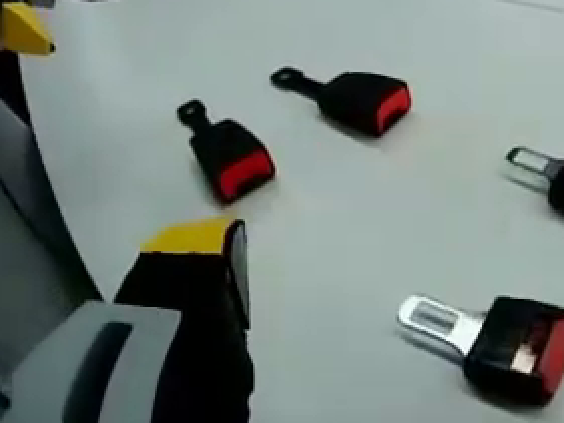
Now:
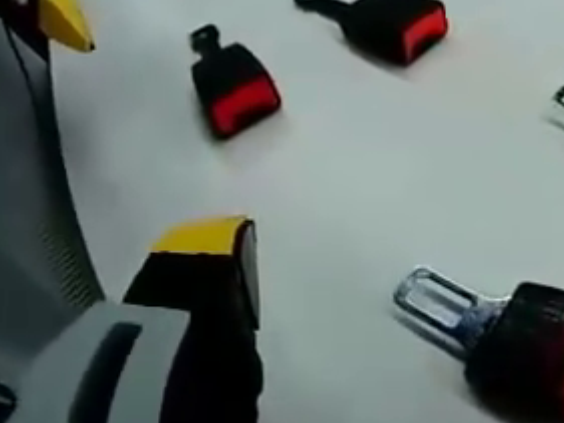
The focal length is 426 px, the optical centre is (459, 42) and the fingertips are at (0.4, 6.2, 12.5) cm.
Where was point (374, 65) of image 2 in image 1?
[350, 137]
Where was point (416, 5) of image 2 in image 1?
[384, 85]
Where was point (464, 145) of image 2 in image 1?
[435, 200]
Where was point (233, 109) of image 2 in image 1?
[235, 178]
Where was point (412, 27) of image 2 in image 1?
[382, 104]
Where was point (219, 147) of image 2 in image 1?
[224, 210]
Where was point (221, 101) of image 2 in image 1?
[223, 171]
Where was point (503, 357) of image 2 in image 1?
[486, 356]
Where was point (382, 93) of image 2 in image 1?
[361, 161]
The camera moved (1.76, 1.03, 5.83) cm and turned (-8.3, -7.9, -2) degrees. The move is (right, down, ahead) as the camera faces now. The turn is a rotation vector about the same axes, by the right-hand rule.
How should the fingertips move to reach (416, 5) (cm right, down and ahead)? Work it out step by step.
Match in image 1: (384, 85)
Lens distortion: small
Corrected for the turn = (384, 85) rotated by (8.3, 7.9, 2) degrees = (443, 21)
Parallax in x = 443 - 416 = 27 px
Pixels from centre = 443 - 459 = -16 px
Depth = (focal length × move right - pixels from centre × move ahead) / parallax = (426 × 1.76 - (-16) × 5.83) / 27 = (749.76 - (-93.28)) / 27 = 843.04 / 27 = 31.2 cm
Right of the camera = (x - centre x) × depth / focal length = (416 - 459) × 31.2 / 426 = -3.1 cm
Down from the camera = (y - centre y) × depth / focal length = (5 - 42) × 31.2 / 426 = -2.7 cm
From the fingertips = (right, down, depth) - fingertips = (-3.1, -2.7, 31.2) - (0.4, 6.2, 12.5) = (-3.5, -8.9, 18.7) cm
Between the fingers? no
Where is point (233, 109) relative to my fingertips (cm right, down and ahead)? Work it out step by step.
Match in image 1: (235, 178)
Lens distortion: too large to triangulate
Estimated depth ≈ 23.8 cm
Right of the camera ≈ -14.1 cm
Down from the camera ≈ 4.2 cm
From the fingertips = (right, down, depth) - fingertips = (-14.1, 4.2, 23.8) - (0.4, 6.2, 12.5) = (-14.5, -2.0, 11.3) cm
Between the fingers? no
